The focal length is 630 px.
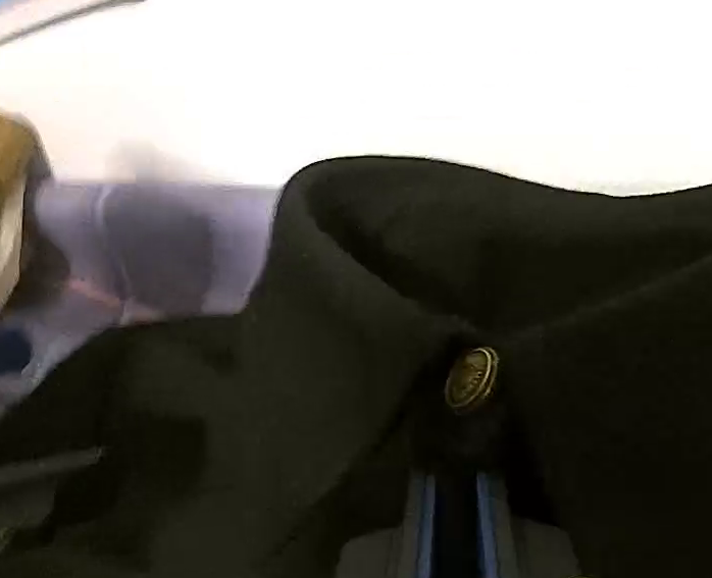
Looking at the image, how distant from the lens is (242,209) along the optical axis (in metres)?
0.251

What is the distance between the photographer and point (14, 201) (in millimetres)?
307

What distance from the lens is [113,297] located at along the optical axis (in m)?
0.328

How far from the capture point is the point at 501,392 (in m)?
0.116

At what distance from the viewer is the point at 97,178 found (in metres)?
0.311

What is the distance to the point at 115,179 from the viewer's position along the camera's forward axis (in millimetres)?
301

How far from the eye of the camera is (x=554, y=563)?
0.087 meters

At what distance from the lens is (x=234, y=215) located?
0.832 ft
